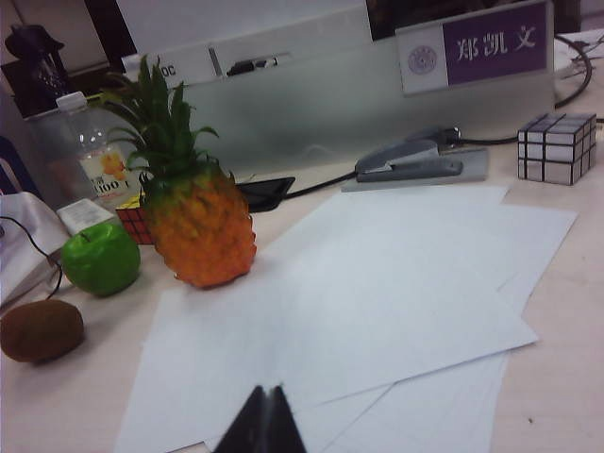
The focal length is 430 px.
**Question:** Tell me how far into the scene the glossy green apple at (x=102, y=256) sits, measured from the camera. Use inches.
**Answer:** approx. 18.1 inches

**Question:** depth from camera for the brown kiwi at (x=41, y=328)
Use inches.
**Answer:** approx. 15.2 inches

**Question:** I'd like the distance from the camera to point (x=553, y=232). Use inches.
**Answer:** approx. 15.1 inches

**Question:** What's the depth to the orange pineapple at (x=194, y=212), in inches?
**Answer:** approx. 15.7 inches

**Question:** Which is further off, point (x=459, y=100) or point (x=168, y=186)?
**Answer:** point (x=459, y=100)

